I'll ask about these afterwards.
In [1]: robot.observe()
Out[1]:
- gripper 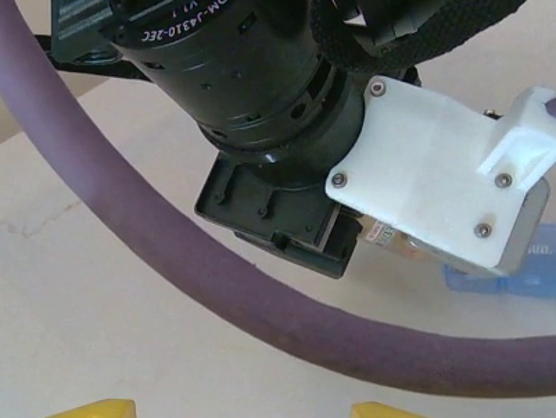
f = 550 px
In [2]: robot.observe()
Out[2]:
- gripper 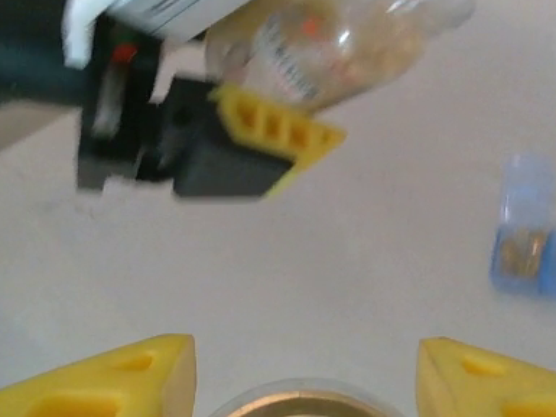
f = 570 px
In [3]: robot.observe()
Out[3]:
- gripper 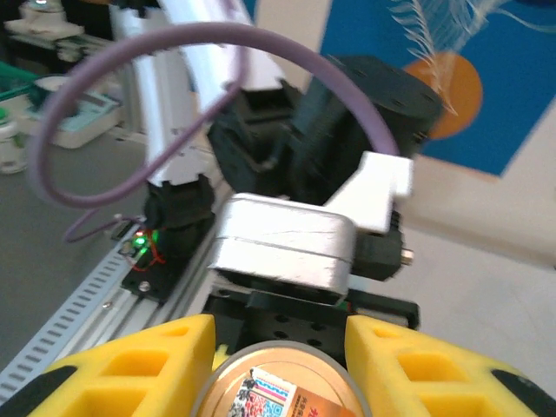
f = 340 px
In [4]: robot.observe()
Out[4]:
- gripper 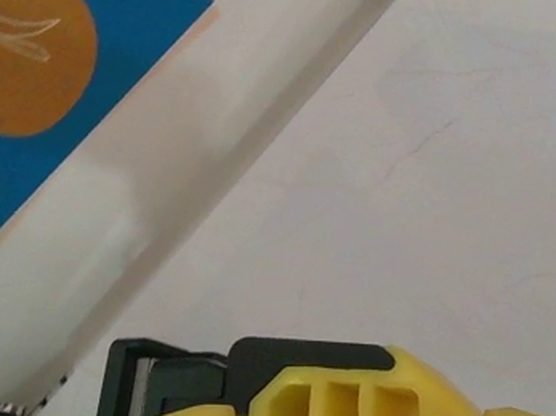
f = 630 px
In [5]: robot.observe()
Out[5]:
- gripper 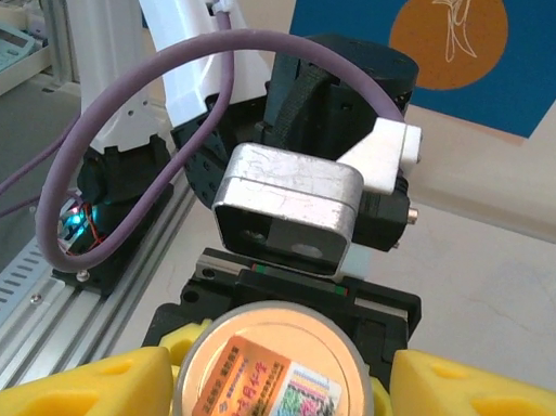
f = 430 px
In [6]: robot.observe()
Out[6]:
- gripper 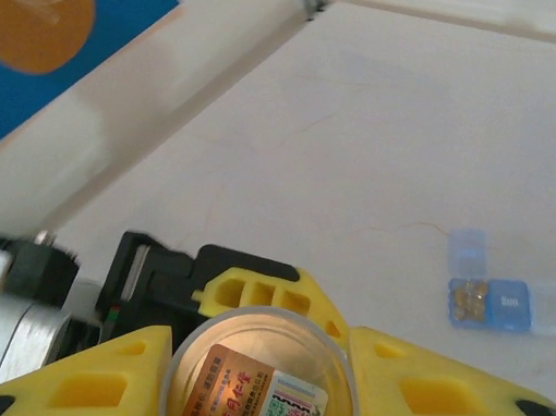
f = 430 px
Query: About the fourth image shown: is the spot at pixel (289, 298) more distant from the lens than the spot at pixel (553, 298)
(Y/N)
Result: Y.
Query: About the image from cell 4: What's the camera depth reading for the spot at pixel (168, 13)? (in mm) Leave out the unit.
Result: 686
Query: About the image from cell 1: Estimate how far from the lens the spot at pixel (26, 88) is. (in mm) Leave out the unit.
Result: 57
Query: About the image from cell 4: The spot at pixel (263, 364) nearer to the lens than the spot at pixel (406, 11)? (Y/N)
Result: Y.
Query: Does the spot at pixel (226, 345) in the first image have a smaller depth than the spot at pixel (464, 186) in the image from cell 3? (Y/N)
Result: Y.
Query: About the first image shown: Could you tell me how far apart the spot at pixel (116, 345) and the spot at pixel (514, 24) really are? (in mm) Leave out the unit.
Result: 416
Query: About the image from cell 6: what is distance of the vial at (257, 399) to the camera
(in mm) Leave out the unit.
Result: 79
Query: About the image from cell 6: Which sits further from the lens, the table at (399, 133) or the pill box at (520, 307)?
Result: table
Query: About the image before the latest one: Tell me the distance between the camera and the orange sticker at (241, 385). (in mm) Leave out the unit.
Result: 81
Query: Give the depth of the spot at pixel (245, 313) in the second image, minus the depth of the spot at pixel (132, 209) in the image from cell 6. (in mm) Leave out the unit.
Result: -204
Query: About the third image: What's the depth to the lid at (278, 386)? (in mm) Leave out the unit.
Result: 75
